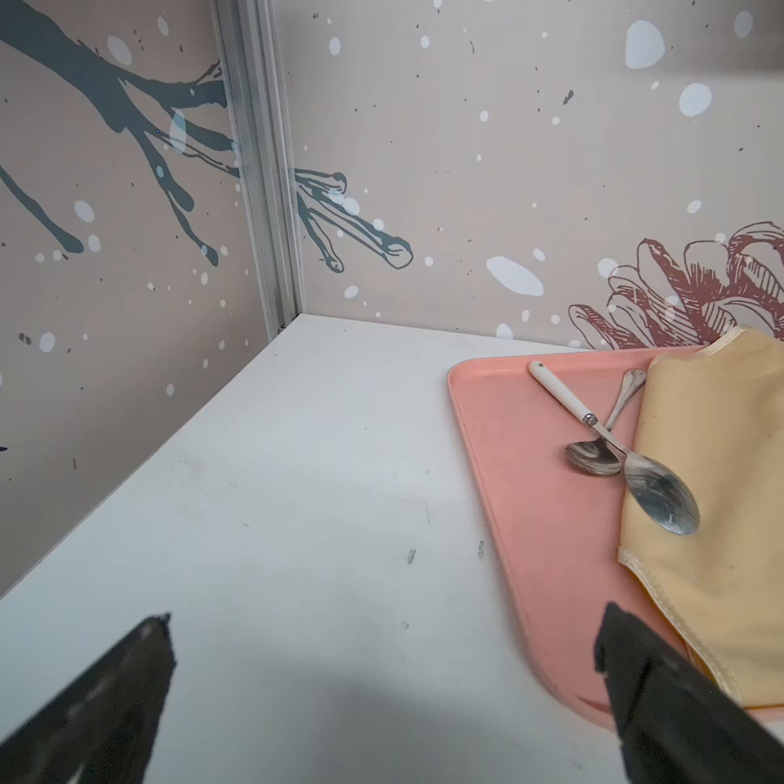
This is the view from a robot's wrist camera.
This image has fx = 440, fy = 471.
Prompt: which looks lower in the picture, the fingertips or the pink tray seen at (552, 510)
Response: The fingertips

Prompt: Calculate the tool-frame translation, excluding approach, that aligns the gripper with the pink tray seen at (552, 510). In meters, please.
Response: Right by 0.099 m and down by 0.099 m

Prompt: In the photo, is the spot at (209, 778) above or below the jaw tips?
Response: Below

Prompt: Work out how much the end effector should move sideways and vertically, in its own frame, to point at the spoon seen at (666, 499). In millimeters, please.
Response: Right by 163 mm and down by 88 mm

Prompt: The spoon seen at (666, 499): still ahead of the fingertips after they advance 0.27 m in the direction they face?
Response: Nope

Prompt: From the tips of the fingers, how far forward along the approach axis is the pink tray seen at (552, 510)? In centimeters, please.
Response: 14.6 cm

